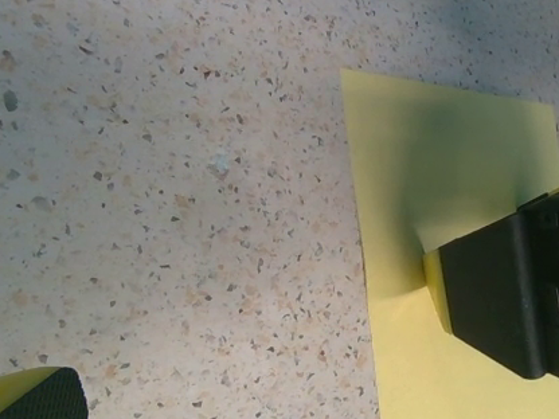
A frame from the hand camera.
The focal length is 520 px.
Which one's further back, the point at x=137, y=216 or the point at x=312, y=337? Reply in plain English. The point at x=312, y=337, it's more distant.
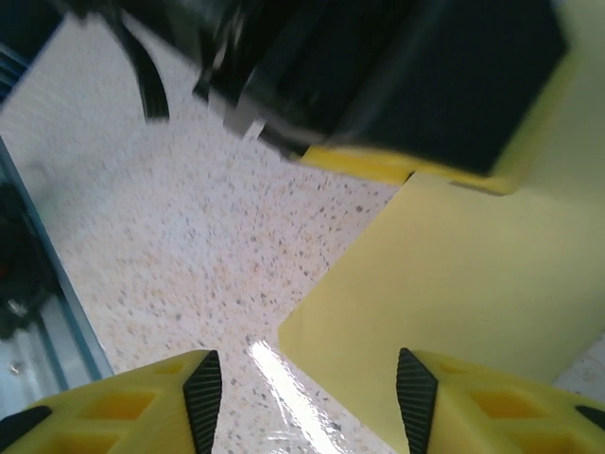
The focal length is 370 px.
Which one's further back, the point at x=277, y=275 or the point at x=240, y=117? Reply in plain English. The point at x=277, y=275, it's more distant.
